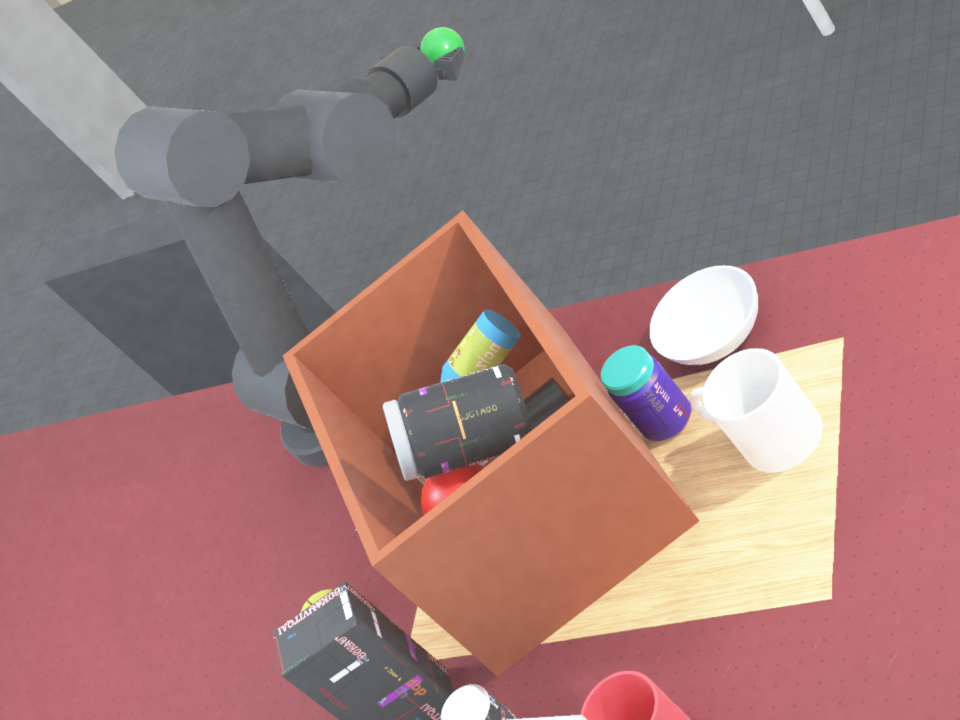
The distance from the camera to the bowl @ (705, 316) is 1.79 metres.
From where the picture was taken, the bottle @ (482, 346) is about 1.70 metres away.
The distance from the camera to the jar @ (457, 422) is 1.55 metres.
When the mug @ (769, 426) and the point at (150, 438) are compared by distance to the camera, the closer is the mug @ (769, 426).
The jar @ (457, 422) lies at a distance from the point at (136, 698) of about 0.66 metres.
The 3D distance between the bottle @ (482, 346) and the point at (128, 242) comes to 1.43 metres.
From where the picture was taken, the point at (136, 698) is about 1.94 metres away.
